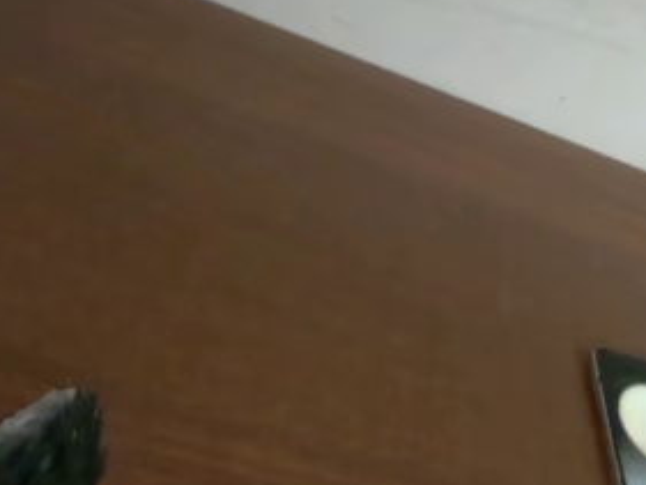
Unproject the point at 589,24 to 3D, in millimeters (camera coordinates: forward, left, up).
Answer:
(564, -213, 176)

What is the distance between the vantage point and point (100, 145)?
42.5 centimetres

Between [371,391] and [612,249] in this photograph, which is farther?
[612,249]

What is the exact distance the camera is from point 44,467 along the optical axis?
9.3 cm

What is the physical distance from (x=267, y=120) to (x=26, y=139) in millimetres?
146

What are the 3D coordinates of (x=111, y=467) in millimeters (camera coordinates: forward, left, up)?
(281, 71, -77)

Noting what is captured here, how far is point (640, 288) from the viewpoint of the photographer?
47.0 cm

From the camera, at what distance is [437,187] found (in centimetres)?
49.6

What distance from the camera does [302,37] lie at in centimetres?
61.9

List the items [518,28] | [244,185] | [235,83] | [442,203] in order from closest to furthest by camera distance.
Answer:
[244,185], [442,203], [235,83], [518,28]

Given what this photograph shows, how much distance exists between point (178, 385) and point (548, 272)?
0.242 m

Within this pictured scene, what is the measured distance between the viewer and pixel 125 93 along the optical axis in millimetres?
475

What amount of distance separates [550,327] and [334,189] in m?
0.152

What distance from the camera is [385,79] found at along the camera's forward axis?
1.993 ft

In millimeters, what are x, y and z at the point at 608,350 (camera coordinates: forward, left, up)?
(399, -157, -61)

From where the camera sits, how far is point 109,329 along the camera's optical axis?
0.328 metres

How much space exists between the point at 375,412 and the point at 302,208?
0.142 metres

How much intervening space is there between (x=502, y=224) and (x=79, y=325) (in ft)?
0.881

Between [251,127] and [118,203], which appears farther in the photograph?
[251,127]

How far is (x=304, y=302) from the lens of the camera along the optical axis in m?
0.373

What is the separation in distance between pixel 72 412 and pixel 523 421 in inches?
11.31

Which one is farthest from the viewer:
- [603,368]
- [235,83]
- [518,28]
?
[518,28]
